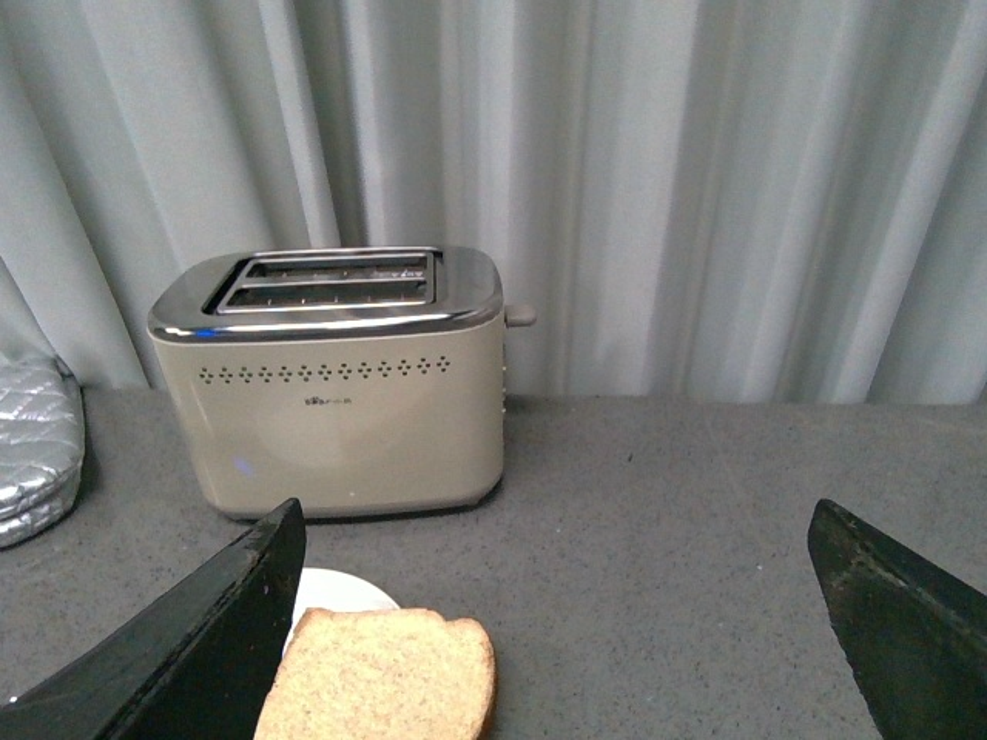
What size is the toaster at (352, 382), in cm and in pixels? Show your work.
Actual size: about 24.1 cm
Edges: (168, 390), (504, 376)
Size in the image = sqrt((504 - 168)^2 + (390 - 376)^2) = 336 px
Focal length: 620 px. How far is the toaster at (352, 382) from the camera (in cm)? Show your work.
Distance = focal length * actual size / size in the image = 620 * 24.1 / 336 = 44.5 cm
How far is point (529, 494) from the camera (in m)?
0.53
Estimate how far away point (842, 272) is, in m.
0.61
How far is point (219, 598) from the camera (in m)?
0.07
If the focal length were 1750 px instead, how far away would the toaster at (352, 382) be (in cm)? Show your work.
Distance = focal length * actual size / size in the image = 1750 * 24.1 / 336 = 125.5 cm
